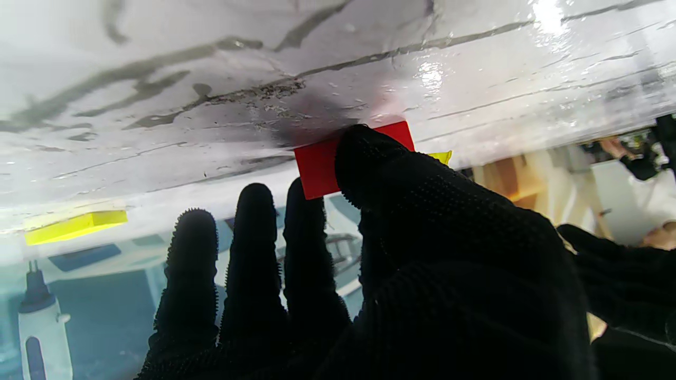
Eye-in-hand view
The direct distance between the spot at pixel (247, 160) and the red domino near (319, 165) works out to 1.3 in.
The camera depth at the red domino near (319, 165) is 3.7 in.
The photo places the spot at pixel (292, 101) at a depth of 2.6 in.
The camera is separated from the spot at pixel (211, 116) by 2.5 in.
